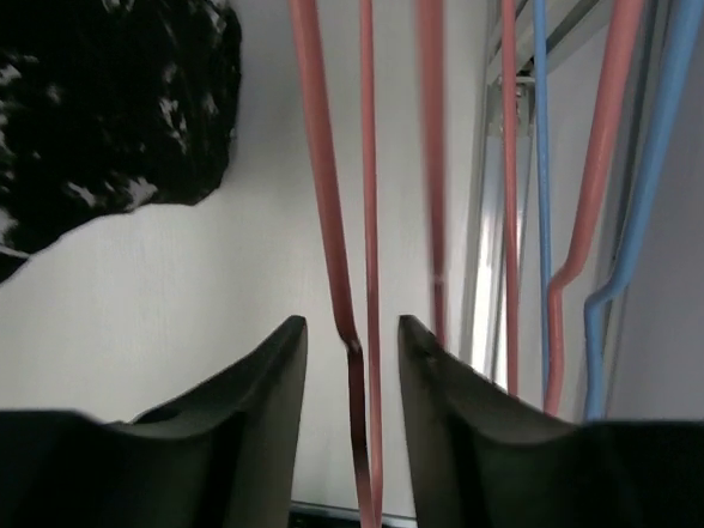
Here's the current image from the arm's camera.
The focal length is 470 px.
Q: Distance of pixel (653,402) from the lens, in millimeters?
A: about 378 mm
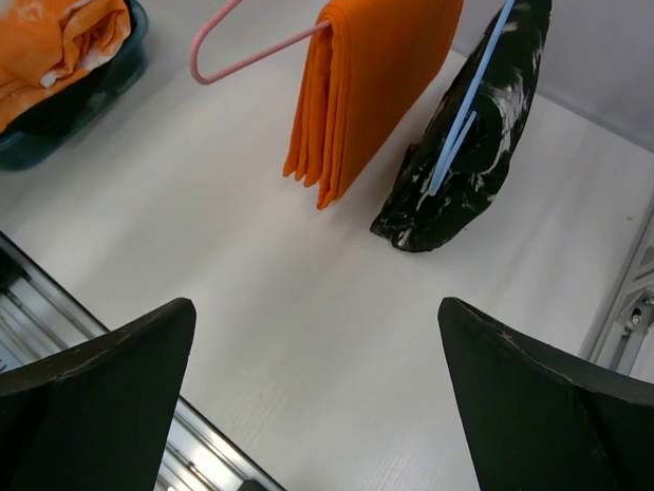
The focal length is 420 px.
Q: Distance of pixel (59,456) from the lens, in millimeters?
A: about 72 mm
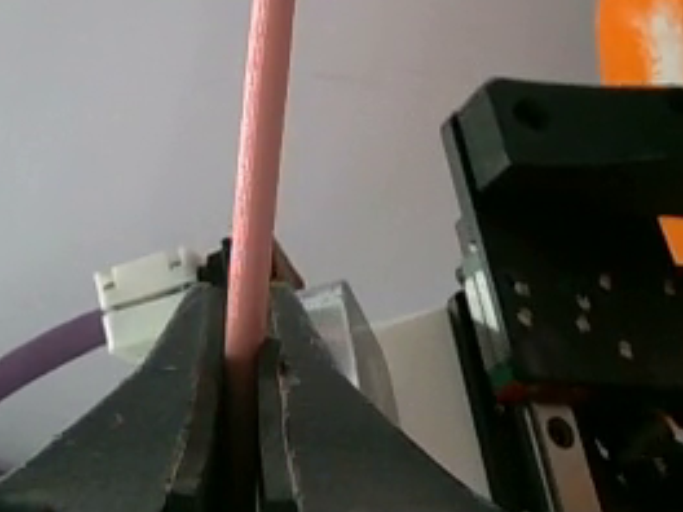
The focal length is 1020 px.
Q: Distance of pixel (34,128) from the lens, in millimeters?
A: about 796 mm
